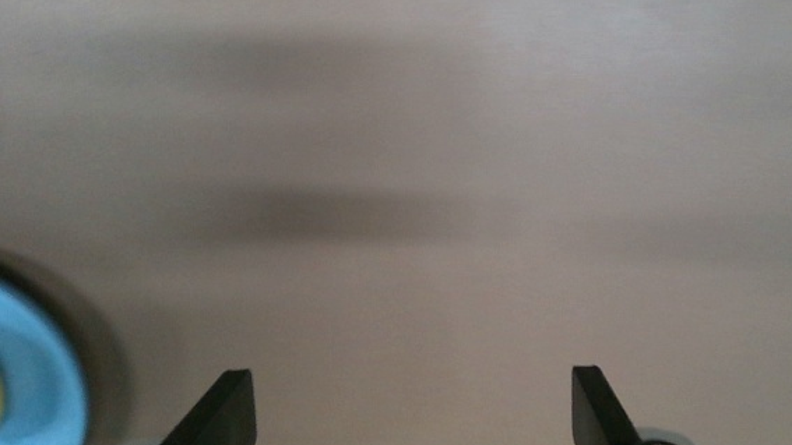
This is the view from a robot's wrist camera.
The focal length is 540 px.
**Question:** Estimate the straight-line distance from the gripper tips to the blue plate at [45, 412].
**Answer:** It's 33.0 centimeters.

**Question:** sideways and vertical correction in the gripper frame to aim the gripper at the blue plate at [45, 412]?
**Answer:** Go 25.3 centimeters left and 11.5 centimeters down.

